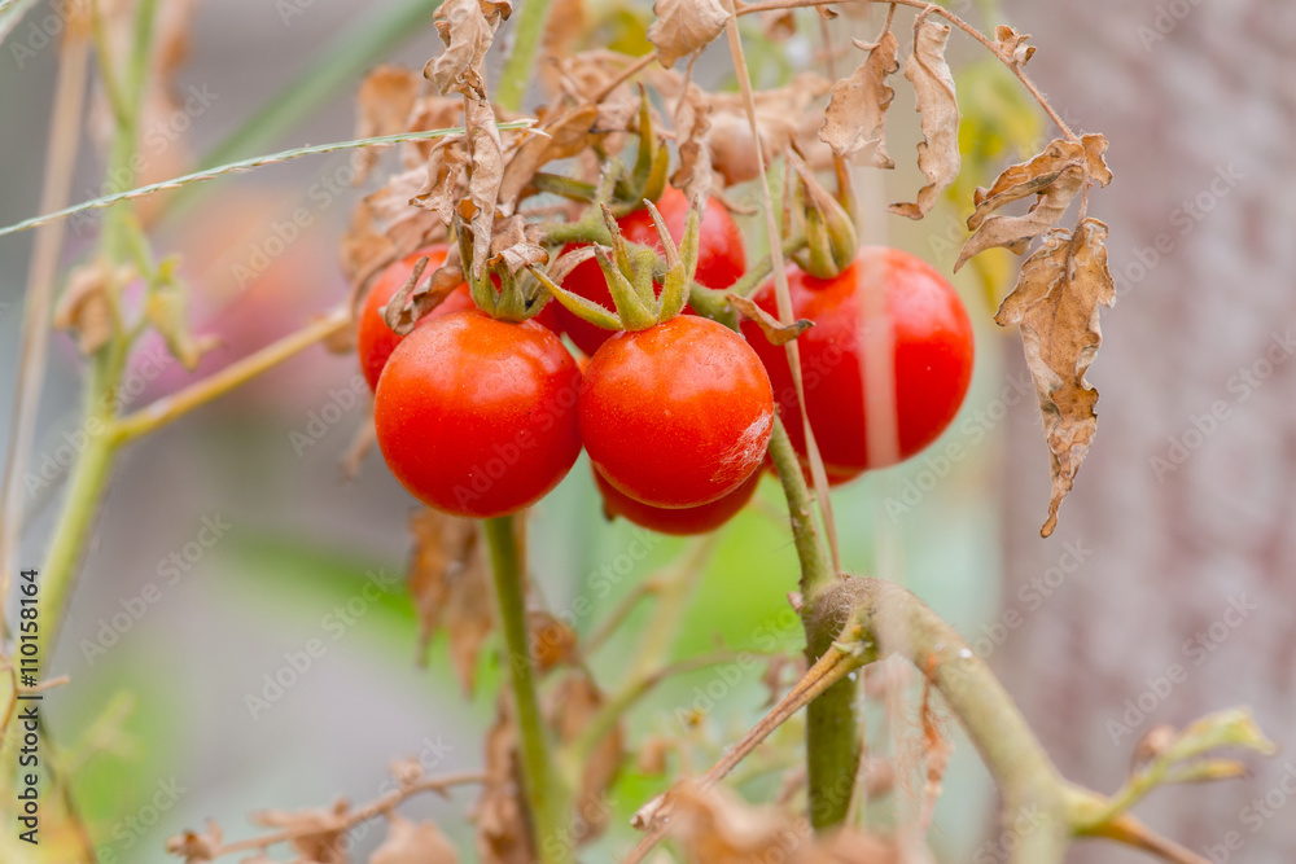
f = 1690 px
the cluster of tomatoes at pixel <653, 387> length estimate (inches):
3
Euclidean the curled dry leaf at pixel <1062, 341>–the green stem at pixel <821, 637> (inches):
2
